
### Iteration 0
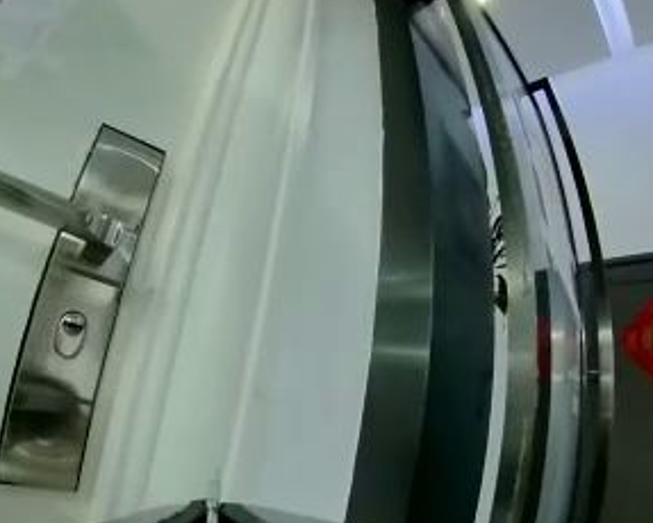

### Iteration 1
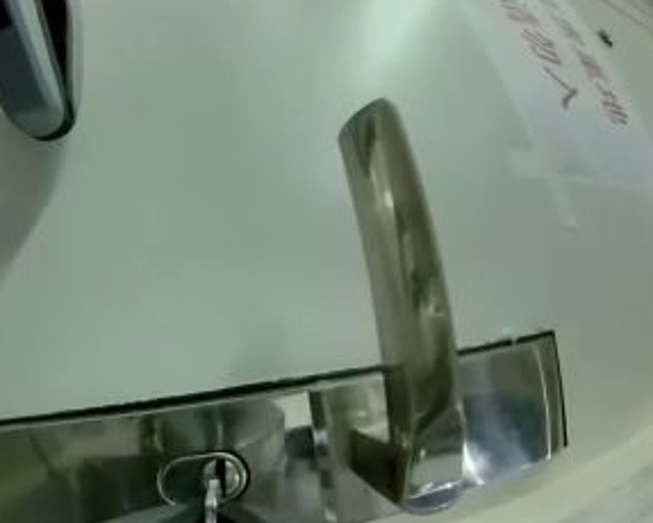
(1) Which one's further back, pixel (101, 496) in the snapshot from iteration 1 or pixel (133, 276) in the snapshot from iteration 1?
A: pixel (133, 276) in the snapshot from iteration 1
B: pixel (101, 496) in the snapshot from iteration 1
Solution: A
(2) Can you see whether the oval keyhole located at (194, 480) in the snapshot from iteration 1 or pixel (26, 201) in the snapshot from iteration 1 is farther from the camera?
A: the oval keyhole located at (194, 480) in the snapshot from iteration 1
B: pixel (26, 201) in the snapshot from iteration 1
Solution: B
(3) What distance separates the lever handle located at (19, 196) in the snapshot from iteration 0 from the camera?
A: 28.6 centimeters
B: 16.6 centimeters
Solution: B
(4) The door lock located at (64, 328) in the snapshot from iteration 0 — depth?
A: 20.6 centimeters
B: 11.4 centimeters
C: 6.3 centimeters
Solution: A
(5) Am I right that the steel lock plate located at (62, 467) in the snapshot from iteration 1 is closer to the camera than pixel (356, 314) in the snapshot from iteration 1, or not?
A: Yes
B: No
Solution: A
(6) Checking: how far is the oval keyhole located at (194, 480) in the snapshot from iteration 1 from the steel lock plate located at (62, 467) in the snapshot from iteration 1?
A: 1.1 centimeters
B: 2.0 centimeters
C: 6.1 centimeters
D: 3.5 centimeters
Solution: C
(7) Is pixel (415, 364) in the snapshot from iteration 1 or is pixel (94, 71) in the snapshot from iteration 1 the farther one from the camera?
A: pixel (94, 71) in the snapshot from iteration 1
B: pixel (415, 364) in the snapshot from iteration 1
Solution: A
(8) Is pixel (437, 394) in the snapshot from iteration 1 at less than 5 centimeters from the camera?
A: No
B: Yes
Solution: A
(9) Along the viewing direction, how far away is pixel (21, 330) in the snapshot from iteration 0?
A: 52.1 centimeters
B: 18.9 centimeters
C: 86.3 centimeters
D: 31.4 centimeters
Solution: B
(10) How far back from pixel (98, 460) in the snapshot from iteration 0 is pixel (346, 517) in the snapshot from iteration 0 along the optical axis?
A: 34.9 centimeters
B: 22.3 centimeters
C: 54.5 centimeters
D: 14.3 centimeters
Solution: D
